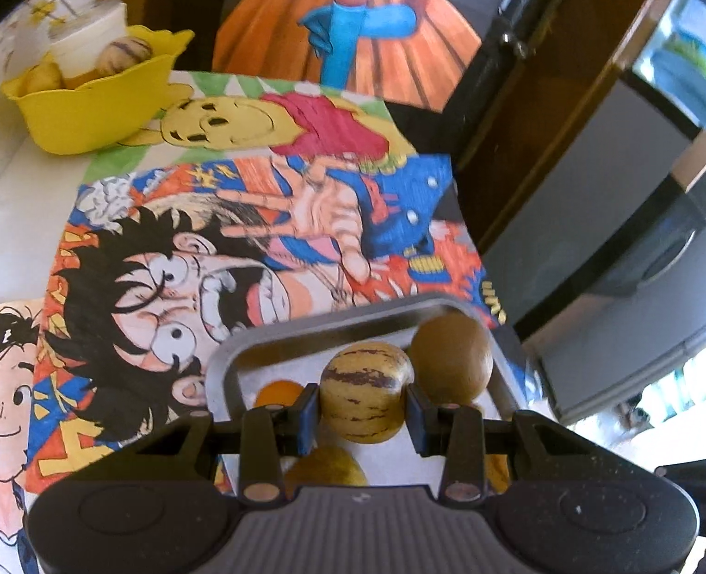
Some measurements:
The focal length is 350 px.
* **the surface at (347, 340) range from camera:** 8.6 inches
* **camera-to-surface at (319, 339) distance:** 8.2 inches
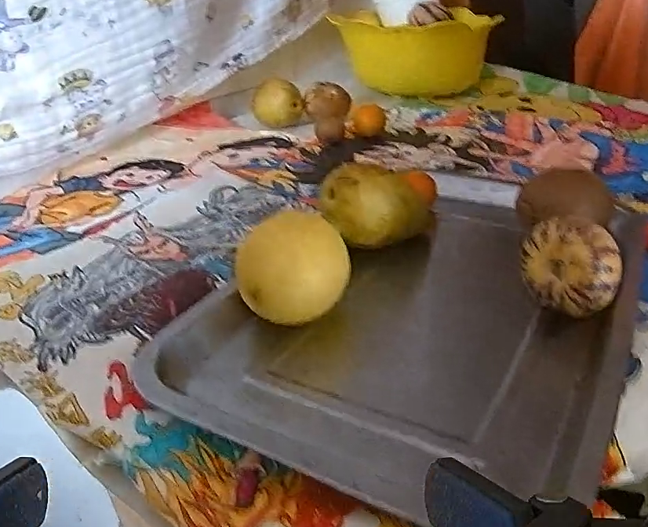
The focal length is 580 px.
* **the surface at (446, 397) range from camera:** 9.3 inches
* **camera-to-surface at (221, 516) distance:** 6.9 inches
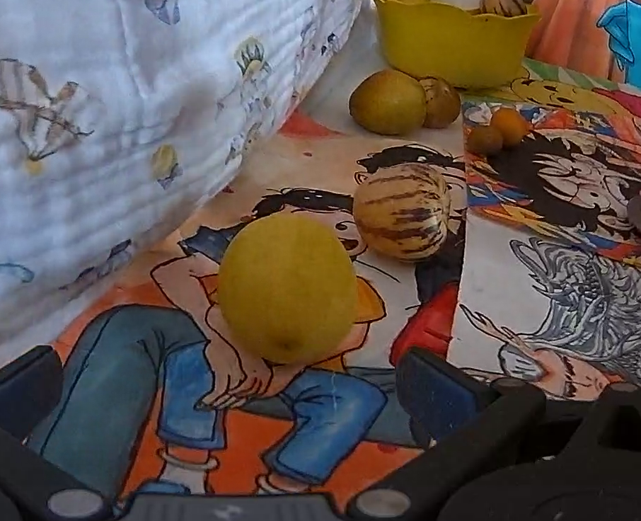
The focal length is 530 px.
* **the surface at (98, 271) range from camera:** 6.8 inches
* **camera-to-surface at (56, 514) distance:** 2.1 inches
